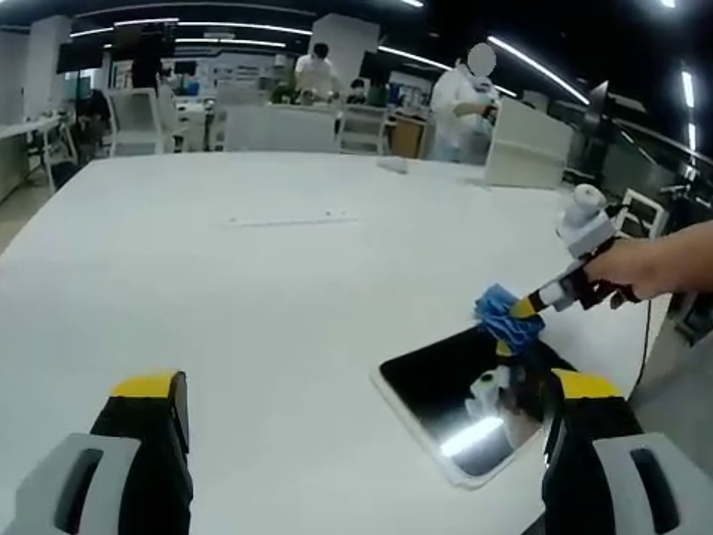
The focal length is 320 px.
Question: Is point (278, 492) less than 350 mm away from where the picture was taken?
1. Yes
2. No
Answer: 1.

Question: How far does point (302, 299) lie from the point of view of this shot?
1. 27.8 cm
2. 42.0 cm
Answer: 2.

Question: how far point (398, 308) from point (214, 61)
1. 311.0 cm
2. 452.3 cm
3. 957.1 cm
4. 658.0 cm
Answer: 4.

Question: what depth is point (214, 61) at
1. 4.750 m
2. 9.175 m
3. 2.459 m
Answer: 1.

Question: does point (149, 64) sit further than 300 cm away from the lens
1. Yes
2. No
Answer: 2.

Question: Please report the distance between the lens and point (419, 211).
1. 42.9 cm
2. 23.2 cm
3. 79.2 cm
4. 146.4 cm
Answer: 3.

